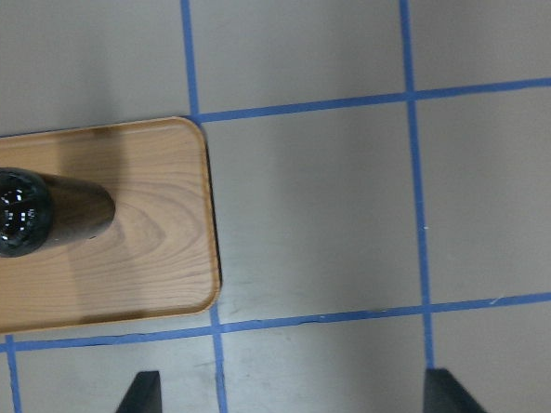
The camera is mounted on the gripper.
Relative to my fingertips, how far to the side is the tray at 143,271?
Left 142 mm.
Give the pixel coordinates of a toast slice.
I'd need a view that shows the toast slice, and this one doesn't.
